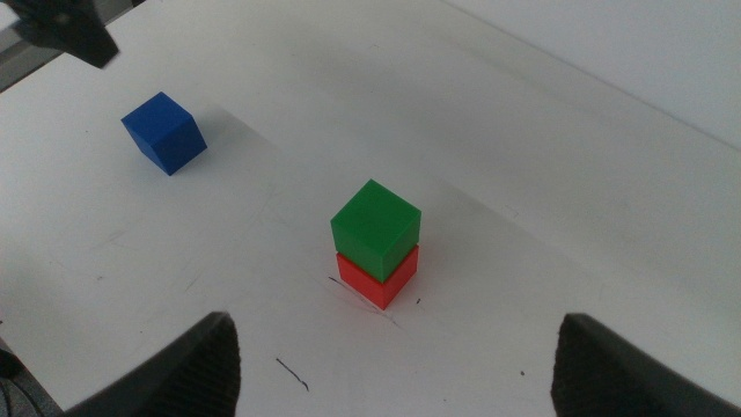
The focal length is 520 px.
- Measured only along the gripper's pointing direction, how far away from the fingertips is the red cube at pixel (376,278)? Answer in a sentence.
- Along the tool axis, the red cube at pixel (376,278) sits beyond the tool tip by 27.8 cm.
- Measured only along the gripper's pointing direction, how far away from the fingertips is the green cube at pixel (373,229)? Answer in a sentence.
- Along the tool axis, the green cube at pixel (373,229) sits beyond the tool tip by 25.4 cm.
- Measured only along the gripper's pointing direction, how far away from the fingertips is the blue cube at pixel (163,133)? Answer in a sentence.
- Along the tool axis, the blue cube at pixel (163,133) sits beyond the tool tip by 39.7 cm.
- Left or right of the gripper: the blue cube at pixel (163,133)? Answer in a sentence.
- To reach the blue cube at pixel (163,133), the hand has to go left.
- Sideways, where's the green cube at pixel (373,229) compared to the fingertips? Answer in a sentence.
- The side offset from the fingertips to the green cube at pixel (373,229) works out to 0.6 cm left.
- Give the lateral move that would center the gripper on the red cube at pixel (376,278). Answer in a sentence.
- The lateral shift required before the jaws line up with the red cube at pixel (376,278) is 0.3 cm left.
